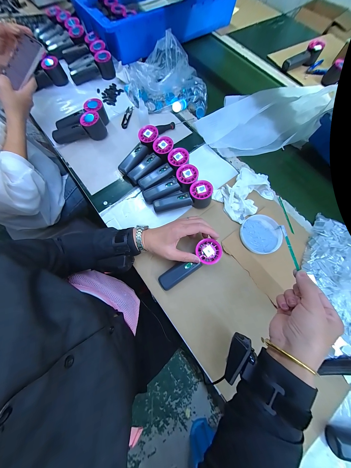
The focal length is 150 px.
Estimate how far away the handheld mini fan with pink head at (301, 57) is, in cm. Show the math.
Opposite edges: (283, 72), (324, 41)
Actual span: about 20.5 cm
Span in the image = sqrt((324 - 283)^2 + (72 - 41)^2) = 51 px
Depth = focal length * actual span / span in the image = 150 * 20.5 / 51 = 60.3 cm
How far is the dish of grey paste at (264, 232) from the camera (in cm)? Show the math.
Opposite edges: (239, 234), (283, 234)
Actual span: about 11.3 cm
Span in the image = 283 - 239 = 44 px
Depth = focal length * actual span / span in the image = 150 * 11.3 / 44 = 38.5 cm
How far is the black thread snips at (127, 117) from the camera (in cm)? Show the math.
Opposite edges: (132, 106), (124, 129)
Actual span: about 8.3 cm
Span in the image = sqrt((132 - 124)^2 + (129 - 106)^2) = 24 px
Depth = focal length * actual span / span in the image = 150 * 8.3 / 24 = 51.9 cm
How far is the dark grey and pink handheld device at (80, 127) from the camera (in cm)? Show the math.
Opposite edges: (52, 134), (106, 128)
Actual span: about 16.8 cm
Span in the image = sqrt((106 - 52)^2 + (134 - 128)^2) = 54 px
Depth = focal length * actual span / span in the image = 150 * 16.8 / 54 = 46.7 cm
